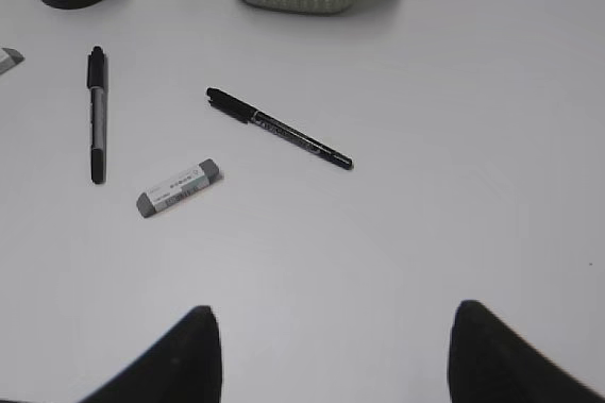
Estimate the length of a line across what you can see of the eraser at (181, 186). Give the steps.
Real span ≈ 6.5 cm
Opposite edges: (138, 210), (218, 167)
Span in the image = √((218 − 138)² + (210 − 167)²) = 91 px
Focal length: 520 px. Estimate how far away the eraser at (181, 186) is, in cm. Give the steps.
Distance = focal length × real span ÷ span in the image = 520 × 6.5 ÷ 91 = 37.1 cm
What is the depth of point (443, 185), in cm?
40.0
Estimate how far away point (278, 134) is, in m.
0.42
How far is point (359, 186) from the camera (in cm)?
40.0
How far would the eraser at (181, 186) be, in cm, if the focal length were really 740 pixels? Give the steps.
Distance = focal length × real span ÷ span in the image = 740 × 6.5 ÷ 91 = 52.9 cm
